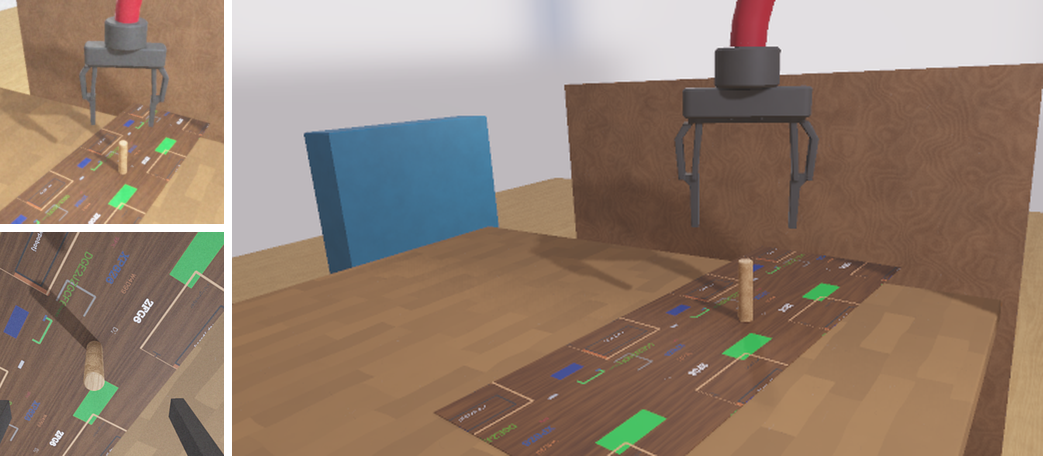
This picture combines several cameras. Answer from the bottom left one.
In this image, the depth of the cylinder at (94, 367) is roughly 8.2 inches.
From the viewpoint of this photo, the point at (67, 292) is 9.8 inches away.
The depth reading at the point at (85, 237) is 9.1 inches.
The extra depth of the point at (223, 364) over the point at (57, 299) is 1.6 inches.
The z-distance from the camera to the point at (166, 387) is 11.8 inches.
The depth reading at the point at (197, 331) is 10.8 inches.
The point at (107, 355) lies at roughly 10.9 inches from the camera.
